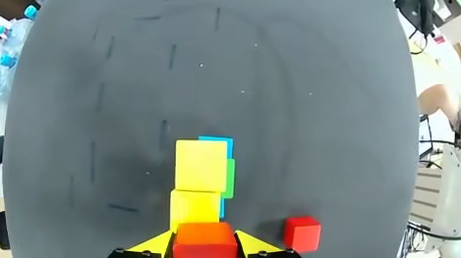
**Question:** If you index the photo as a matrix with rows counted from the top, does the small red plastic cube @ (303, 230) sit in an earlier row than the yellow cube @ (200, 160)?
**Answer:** no

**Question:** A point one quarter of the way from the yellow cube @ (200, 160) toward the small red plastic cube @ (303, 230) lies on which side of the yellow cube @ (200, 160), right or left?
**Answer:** right

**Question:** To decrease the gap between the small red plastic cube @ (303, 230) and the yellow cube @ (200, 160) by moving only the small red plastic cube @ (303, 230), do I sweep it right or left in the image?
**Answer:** left

